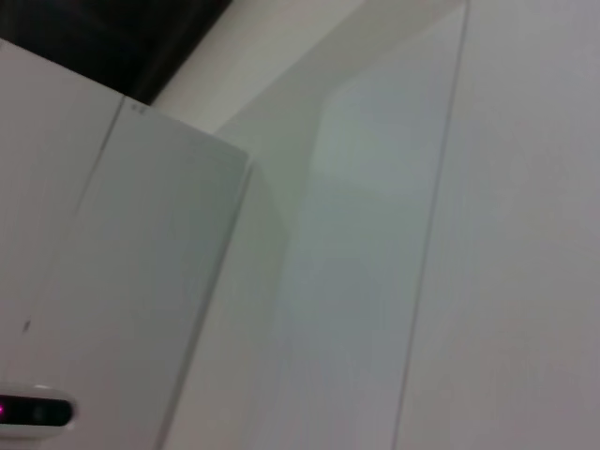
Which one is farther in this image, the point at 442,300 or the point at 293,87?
the point at 293,87

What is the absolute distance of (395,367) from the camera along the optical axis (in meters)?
0.738

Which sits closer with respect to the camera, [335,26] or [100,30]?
[335,26]

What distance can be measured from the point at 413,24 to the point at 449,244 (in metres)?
0.494

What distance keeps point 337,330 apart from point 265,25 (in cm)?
127.2

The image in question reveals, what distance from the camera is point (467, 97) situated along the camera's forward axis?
0.827 m

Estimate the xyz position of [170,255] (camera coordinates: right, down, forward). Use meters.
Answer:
(-0.335, 0.069, 1.395)

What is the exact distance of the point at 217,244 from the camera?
4.760 feet

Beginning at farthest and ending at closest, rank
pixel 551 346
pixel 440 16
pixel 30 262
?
pixel 30 262, pixel 440 16, pixel 551 346

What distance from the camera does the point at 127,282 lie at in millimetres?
1343

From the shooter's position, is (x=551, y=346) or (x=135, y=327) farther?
(x=135, y=327)

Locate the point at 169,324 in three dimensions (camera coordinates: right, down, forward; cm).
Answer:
(-33.0, 23.4, 136.5)

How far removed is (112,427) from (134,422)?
4.8 cm

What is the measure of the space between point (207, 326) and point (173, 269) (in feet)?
0.553

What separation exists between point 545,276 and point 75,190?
1.084 meters

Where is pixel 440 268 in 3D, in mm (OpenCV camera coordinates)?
(173, 54, 738)

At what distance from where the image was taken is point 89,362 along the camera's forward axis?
1281 millimetres

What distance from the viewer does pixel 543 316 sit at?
0.590 m

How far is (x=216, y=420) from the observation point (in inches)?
43.82

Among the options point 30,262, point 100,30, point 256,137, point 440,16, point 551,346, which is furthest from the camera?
point 100,30

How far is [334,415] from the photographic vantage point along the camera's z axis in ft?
2.635

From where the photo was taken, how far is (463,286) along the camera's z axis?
0.694 m

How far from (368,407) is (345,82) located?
0.701m
